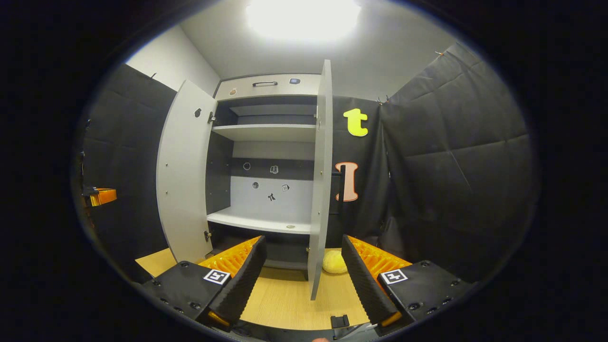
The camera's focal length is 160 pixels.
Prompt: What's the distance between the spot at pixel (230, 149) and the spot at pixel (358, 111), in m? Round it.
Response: 0.99 metres

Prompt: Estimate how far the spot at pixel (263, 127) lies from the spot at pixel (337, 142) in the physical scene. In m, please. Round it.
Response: 0.64 metres

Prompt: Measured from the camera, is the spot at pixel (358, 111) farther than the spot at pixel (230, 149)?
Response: Yes

